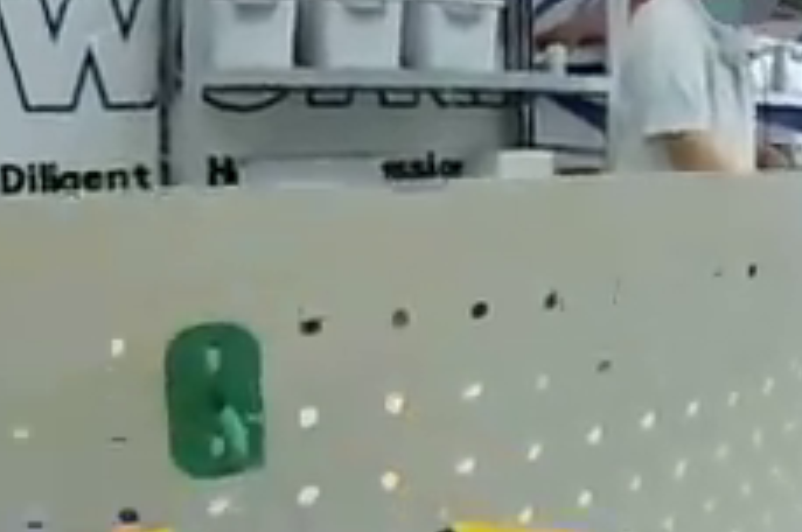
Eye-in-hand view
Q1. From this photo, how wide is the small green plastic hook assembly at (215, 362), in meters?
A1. 0.025 m

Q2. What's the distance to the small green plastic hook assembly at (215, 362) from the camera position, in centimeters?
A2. 18.8 cm

